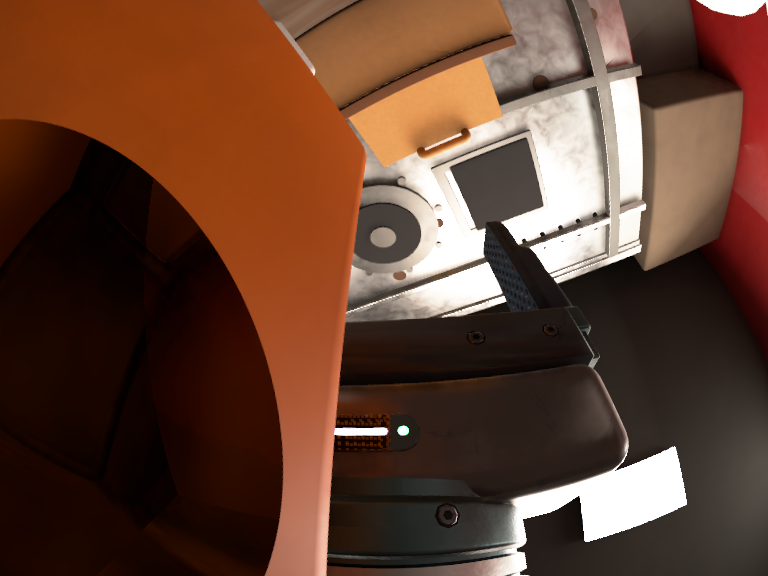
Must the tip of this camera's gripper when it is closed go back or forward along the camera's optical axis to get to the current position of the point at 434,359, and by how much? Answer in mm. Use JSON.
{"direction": "back", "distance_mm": 95}

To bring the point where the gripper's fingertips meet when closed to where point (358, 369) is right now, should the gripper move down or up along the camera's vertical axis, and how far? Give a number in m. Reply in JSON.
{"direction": "down", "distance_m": 0.043}

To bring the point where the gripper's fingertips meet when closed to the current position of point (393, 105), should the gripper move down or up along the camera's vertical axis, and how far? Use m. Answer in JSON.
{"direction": "up", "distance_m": 0.165}

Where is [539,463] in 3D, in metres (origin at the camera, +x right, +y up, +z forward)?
(0.028, -0.032, 0.044)

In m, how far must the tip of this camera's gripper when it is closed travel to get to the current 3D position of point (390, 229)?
1.004

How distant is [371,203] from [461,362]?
1.071 metres

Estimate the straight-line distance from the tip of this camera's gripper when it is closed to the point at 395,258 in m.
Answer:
1.113

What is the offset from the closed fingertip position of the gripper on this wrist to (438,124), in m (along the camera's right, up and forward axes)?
(0.061, 0.156, 0.137)

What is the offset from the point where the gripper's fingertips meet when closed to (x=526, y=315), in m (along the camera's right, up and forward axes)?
(0.039, -0.032, -0.086)

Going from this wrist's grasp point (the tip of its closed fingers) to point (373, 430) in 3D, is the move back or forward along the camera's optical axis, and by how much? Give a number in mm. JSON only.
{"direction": "back", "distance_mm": 110}

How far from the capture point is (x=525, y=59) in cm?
68.3

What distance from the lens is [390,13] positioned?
0.429 ft

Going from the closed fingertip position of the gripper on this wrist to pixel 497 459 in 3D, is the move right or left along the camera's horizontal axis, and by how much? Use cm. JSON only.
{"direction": "right", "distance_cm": 2.1}

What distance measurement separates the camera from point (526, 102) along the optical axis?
756 millimetres

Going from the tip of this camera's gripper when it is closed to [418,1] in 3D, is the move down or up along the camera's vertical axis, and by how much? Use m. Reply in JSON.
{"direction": "up", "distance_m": 0.146}

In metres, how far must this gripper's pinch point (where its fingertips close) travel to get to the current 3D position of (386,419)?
0.119

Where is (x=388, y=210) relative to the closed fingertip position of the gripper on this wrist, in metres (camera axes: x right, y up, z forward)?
(0.017, 0.259, 0.931)

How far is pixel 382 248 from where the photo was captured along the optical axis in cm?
123.0

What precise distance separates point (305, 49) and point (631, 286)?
2384 mm

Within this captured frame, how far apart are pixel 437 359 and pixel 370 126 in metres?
0.300
